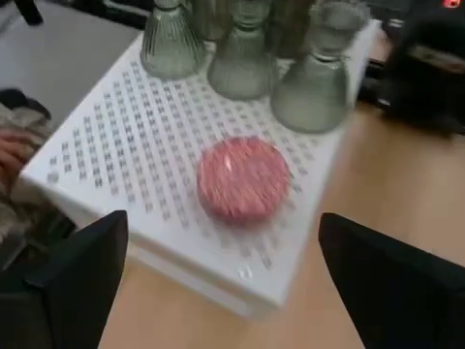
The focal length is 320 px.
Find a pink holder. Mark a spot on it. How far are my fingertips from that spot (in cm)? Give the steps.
Where the fingertips would meet: pixel (228, 227), depth ≈ 10.9 cm
Pink holder: pixel (243, 179), depth ≈ 20.5 cm
Ahead = object depth - fingertip depth = 20.5 - 10.9 = 9.6 cm
Right of the fingertips ≈ 1.9 cm
Down from the fingertips ≈ -1.4 cm
Total distance = sqrt(ahead^2 + right^2 + down^2) = sqrt(9.6^2 + 1.9^2 + (-1.4)^2) = 9.9 cm
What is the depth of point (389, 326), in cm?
7.4
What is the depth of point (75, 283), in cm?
6.9
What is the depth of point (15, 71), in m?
1.778
